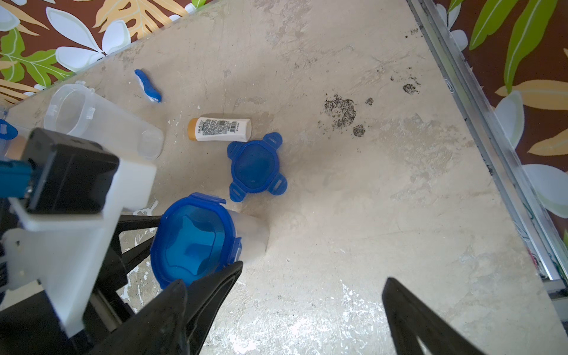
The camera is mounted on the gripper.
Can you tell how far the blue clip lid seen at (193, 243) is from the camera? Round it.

18 cm

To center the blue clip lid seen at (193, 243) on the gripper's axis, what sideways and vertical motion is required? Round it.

left: 8 cm, then down: 5 cm

